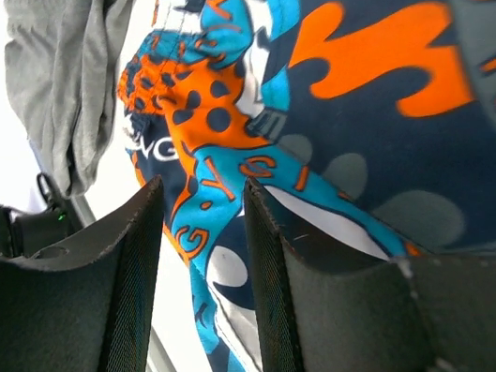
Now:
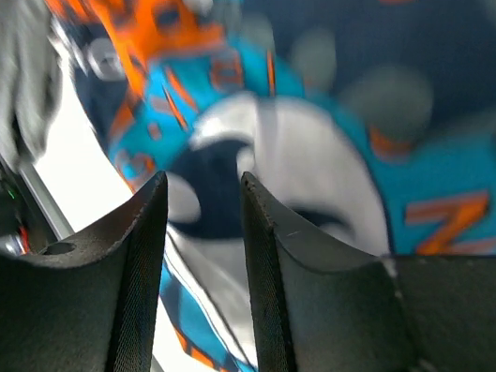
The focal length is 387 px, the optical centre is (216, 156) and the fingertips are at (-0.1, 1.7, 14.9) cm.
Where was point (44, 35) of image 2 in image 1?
[103, 77]
